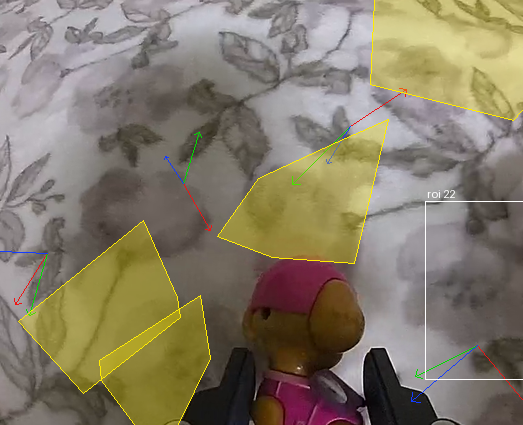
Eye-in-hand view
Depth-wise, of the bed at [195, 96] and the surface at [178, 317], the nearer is the surface at [178, 317].
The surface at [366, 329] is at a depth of 140 mm.
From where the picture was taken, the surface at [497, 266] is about 146 mm away.
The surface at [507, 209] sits 157 mm from the camera.
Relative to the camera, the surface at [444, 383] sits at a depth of 128 mm.
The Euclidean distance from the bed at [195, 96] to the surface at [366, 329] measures 144 mm.
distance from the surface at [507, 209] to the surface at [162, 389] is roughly 177 mm
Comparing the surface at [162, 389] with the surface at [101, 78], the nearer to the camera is the surface at [162, 389].
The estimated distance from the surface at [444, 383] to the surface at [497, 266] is 59 mm.
